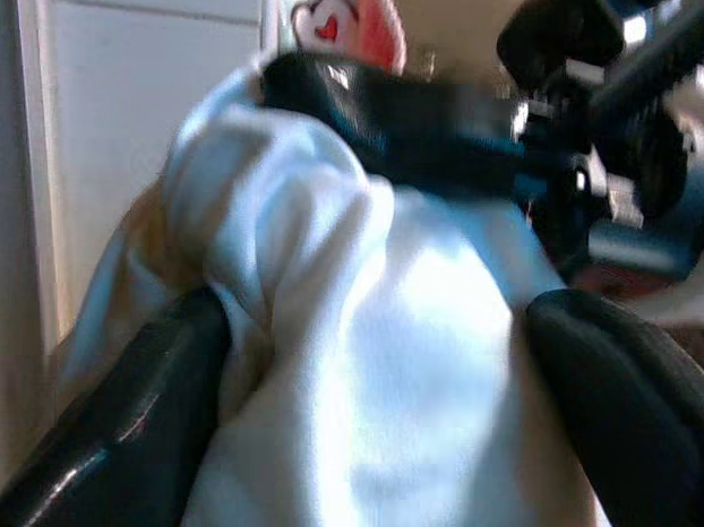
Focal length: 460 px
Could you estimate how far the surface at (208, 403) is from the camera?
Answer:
78 mm.
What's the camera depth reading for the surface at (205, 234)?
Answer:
89 mm.
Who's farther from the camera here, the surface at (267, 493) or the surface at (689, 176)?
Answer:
The surface at (689, 176).
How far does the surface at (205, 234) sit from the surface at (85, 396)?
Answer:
36 mm.
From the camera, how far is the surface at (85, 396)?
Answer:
64 mm.
